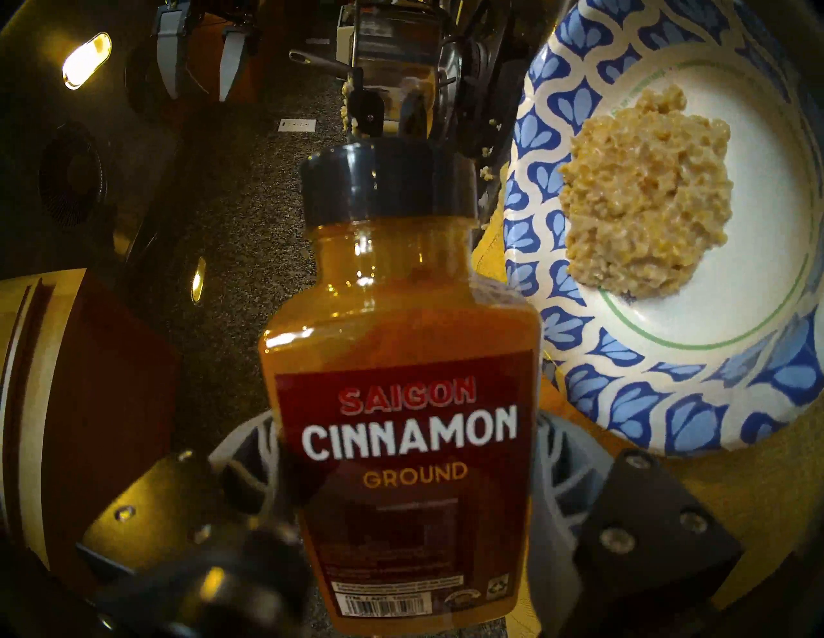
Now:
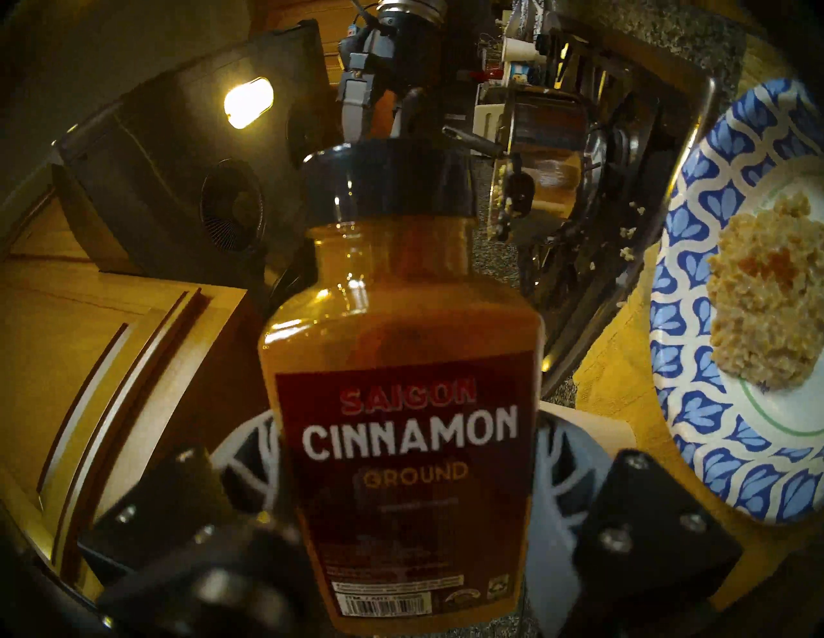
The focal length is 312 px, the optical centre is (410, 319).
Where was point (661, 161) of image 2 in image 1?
[515, 71]
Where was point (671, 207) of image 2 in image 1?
[519, 115]
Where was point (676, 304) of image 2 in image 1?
[528, 220]
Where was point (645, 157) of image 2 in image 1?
[496, 66]
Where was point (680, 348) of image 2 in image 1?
[535, 264]
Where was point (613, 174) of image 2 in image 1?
[470, 90]
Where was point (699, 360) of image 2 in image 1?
[555, 275]
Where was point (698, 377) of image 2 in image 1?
[555, 293]
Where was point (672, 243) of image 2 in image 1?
[521, 155]
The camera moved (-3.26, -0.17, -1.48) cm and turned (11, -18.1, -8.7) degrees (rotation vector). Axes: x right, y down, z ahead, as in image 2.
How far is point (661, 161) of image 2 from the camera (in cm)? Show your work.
In image 1: (515, 71)
Lens distortion: too large to triangulate
Depth ~ 21.9 cm
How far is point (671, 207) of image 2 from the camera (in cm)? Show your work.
In image 1: (519, 115)
Lens distortion: too large to triangulate
Depth ~ 16.3 cm
